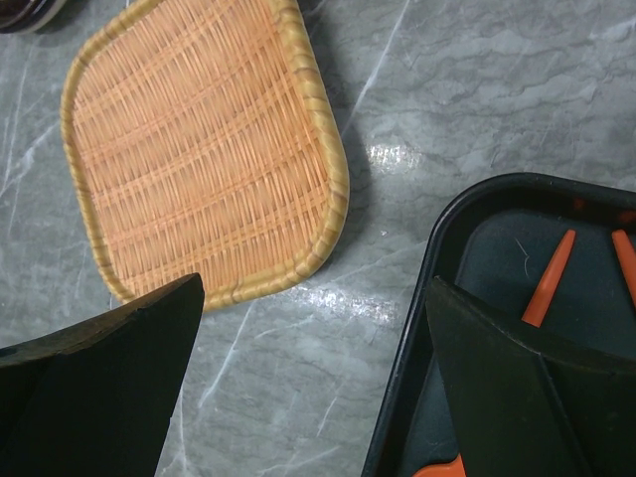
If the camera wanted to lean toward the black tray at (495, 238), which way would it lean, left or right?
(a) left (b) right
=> b
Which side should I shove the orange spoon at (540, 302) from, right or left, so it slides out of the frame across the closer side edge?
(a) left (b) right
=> a
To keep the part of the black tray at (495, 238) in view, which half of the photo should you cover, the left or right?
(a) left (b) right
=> a
